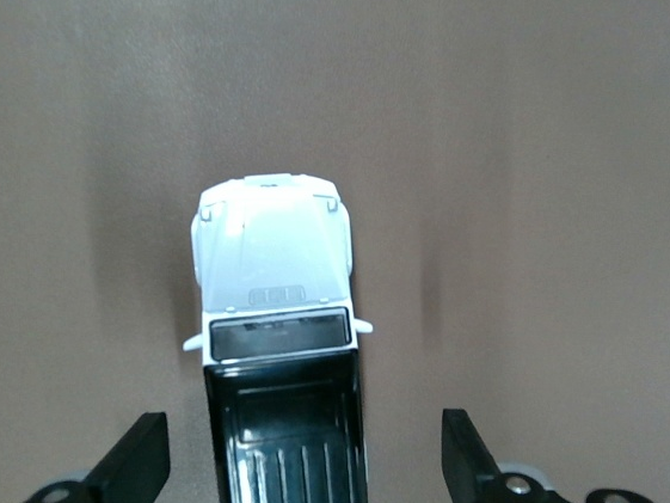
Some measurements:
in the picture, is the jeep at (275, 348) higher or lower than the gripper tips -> Higher.
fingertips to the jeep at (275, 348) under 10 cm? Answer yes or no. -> Yes.
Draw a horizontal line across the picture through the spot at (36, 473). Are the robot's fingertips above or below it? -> Above.
